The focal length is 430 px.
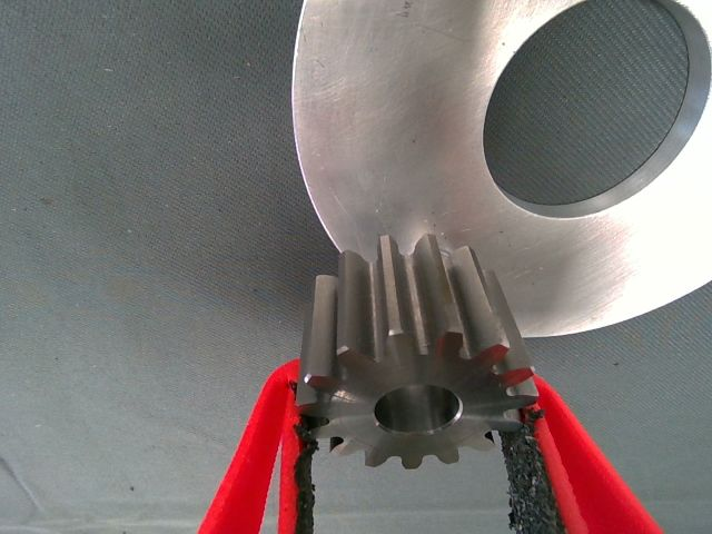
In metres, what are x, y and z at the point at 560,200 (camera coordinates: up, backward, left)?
(0.019, -0.115, -0.052)

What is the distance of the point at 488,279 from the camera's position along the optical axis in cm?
8.3

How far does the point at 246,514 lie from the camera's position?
0.06 meters

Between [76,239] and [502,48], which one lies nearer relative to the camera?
[502,48]

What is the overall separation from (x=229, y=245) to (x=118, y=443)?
111 millimetres

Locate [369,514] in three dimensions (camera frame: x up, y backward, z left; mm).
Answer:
(-120, -212, -3)

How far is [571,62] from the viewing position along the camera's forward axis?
0.10 m

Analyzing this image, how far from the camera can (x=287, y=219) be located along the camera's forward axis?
11.6 centimetres

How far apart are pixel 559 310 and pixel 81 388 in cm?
16.4

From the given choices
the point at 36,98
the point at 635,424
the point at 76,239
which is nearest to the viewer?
the point at 36,98

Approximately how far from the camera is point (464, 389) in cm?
7.2

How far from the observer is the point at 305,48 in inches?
3.42

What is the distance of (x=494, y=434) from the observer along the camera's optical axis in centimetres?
16.4

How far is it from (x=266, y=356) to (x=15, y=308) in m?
0.08

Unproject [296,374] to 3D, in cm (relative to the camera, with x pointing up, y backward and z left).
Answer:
(-1.9, -8.1, 1.3)

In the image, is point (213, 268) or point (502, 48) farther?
point (213, 268)

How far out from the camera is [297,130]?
0.317ft

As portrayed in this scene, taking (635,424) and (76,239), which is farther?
(635,424)

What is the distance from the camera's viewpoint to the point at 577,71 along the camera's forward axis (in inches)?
3.81

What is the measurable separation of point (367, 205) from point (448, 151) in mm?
23

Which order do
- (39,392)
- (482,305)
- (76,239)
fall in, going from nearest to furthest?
1. (482,305)
2. (76,239)
3. (39,392)
